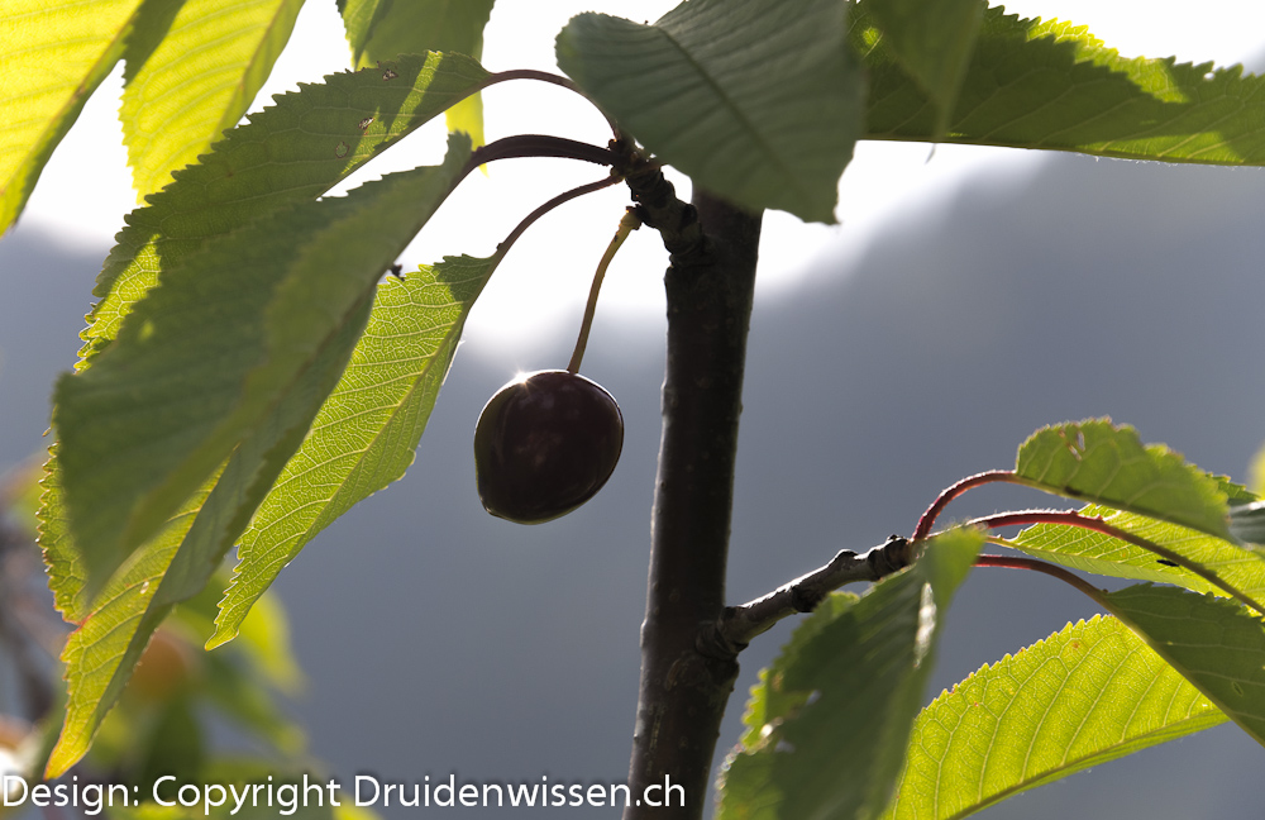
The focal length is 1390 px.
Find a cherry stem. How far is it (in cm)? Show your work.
Location: (597, 286)
Opposite edges: (568, 371), (630, 208)
Span in the image = sqrt((630 - 568)^2 + (371 - 208)^2) = 174 px
Physical span: about 2.7 cm
Distance from the camera = focal length * physical span / span in the image = 1390 * 2.7 / 174 = 21.6 cm
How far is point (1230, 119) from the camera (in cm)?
17.4
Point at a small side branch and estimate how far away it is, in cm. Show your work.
Location: (805, 594)
Opposite edges: (701, 639), (908, 543)
Span in the image = sqrt((908 - 701)^2 + (639 - 543)^2) = 228 px
Physical span: about 3.2 cm
Distance from the camera = focal length * physical span / span in the image = 1390 * 3.2 / 228 = 19.5 cm
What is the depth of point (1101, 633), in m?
0.204
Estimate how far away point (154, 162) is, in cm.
21.7
